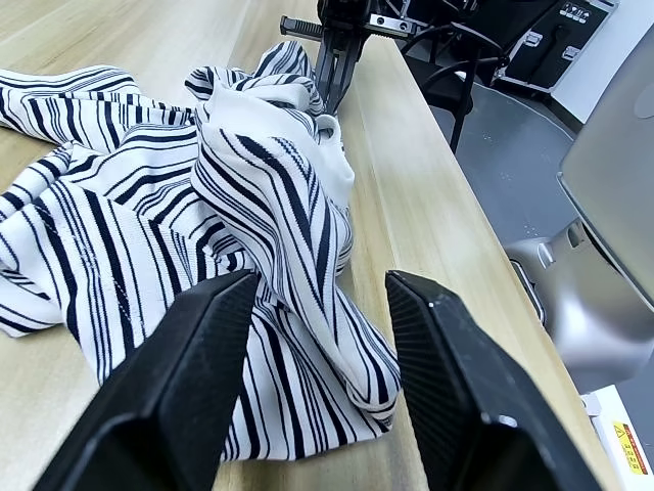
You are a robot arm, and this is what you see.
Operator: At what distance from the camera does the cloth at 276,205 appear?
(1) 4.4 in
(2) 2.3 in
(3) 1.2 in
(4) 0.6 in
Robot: 1
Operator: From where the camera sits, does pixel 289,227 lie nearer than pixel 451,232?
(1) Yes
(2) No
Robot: 1
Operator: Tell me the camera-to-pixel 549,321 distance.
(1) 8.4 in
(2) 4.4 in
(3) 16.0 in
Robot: 1
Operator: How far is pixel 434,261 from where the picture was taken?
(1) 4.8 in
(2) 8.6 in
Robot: 2
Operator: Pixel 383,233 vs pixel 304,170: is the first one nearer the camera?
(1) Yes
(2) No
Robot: 2
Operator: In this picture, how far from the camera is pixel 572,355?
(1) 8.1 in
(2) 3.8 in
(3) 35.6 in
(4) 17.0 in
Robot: 1
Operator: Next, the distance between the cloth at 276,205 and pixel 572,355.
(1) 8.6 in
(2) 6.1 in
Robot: 1
